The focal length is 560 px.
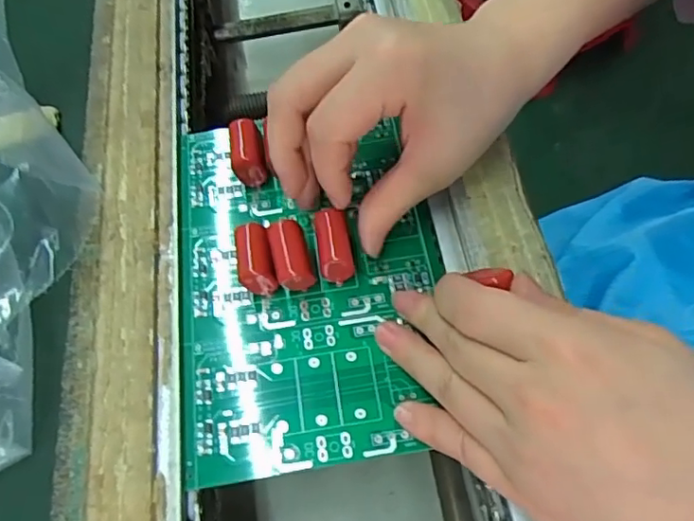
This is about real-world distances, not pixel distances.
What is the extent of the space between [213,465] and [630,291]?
285 mm

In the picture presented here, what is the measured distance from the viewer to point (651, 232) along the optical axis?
0.395 meters

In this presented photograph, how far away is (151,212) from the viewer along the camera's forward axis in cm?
28.2

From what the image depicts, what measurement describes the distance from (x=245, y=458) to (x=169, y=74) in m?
0.225

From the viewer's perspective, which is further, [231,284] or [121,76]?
[121,76]

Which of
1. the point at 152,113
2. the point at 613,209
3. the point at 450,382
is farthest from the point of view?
the point at 613,209

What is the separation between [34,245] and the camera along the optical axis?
9.63 inches

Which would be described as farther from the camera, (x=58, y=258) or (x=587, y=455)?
(x=58, y=258)

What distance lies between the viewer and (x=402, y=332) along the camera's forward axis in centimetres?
24.5

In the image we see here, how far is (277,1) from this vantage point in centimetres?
51.7

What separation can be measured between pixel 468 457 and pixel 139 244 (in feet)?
0.581

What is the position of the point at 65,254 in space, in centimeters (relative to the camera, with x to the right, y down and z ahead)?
(-12.4, -0.3, 24.9)

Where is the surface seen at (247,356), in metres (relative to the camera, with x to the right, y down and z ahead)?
(-0.045, 0.043, 0.253)

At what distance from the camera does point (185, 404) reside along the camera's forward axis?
0.245m

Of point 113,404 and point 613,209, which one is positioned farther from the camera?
point 613,209

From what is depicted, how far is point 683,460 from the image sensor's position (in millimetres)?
166

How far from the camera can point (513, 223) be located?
265 millimetres

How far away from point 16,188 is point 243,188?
0.104 meters

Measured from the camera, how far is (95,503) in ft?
0.718

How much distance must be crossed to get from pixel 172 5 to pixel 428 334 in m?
0.275

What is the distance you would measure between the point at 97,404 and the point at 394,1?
275mm

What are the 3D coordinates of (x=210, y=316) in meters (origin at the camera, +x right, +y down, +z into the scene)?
(-0.064, 0.026, 0.264)

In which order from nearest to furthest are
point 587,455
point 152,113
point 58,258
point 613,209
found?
point 587,455 → point 58,258 → point 152,113 → point 613,209
